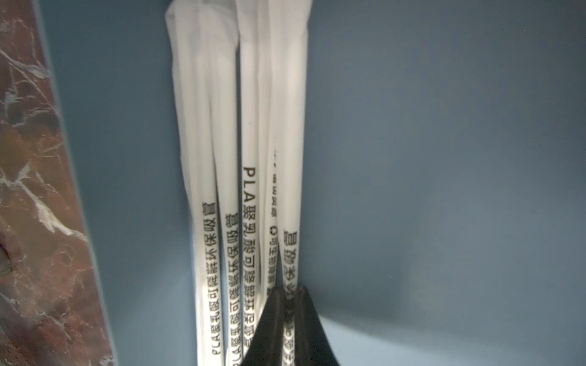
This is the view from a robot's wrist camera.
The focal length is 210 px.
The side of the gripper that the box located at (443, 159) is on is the right.
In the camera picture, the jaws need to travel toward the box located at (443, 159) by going up.
